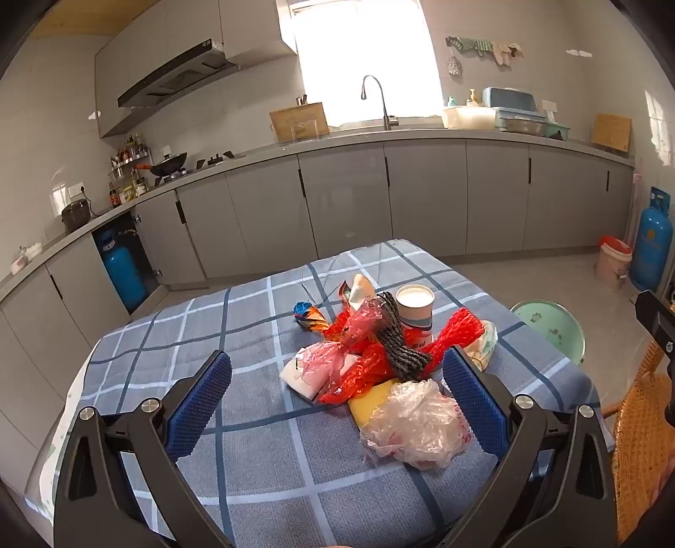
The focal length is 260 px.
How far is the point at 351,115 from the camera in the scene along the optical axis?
1.515 m

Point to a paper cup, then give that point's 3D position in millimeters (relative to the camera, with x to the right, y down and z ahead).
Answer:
[416, 308], at (102, 40, 311)

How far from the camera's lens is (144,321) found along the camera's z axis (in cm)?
52.3

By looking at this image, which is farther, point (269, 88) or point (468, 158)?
point (269, 88)

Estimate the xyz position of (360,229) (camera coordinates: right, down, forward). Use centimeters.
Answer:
(13.8, -24.7, 136.2)

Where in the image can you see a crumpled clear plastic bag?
(416,424)

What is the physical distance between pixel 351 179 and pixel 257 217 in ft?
1.830

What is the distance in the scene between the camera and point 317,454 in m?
0.240

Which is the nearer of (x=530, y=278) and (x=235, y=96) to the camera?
(x=530, y=278)

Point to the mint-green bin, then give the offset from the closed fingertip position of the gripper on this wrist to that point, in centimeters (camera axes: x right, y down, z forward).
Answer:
(553, 327), offset (55.3, 9.4, 34.4)

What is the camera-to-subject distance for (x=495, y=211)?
1.203m

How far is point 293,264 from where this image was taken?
4.962ft

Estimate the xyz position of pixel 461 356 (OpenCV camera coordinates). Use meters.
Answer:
(0.052, 0.033, 0.094)

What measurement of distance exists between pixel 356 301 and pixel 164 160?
181.1cm

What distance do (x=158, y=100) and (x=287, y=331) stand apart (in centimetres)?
227.5

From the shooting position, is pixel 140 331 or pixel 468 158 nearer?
pixel 140 331

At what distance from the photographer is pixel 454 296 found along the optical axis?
440 millimetres

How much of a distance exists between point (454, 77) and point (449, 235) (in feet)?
3.803

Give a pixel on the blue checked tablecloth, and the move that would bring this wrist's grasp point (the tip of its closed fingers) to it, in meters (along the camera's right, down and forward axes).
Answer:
[262, 455], offset (-0.084, 0.174, 0.112)

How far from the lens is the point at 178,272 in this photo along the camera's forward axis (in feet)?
5.376

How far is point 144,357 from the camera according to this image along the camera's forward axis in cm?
40.8
